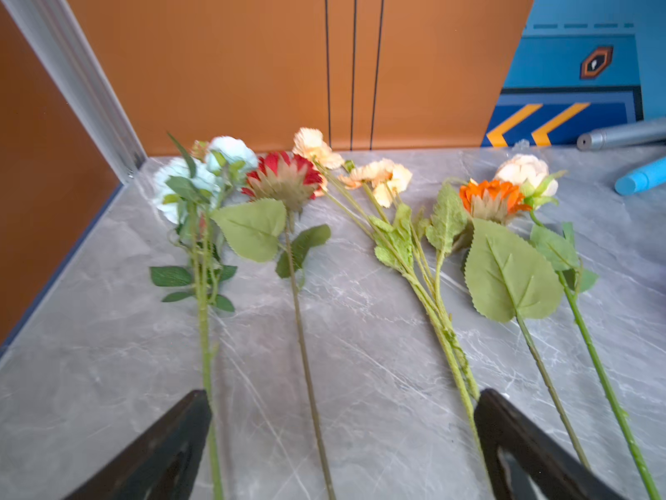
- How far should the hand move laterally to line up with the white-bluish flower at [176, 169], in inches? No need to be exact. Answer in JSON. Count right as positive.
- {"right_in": -7}
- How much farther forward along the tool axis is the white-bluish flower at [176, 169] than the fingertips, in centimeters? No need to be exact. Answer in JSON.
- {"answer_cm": 25}
